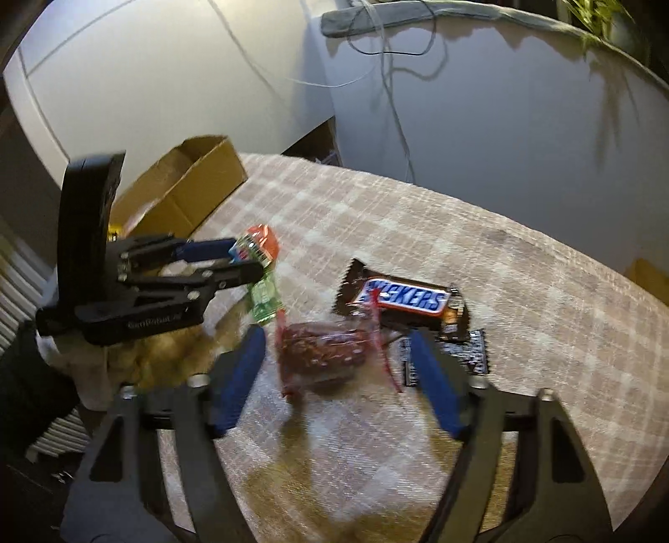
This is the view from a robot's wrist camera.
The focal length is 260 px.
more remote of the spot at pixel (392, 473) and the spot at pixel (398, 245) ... the spot at pixel (398, 245)
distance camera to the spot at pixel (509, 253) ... 16.2 cm
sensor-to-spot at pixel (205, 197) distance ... 26.4 cm
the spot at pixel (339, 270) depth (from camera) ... 19.2 cm
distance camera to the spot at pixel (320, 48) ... 50.6 cm
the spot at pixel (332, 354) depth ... 12.4 cm
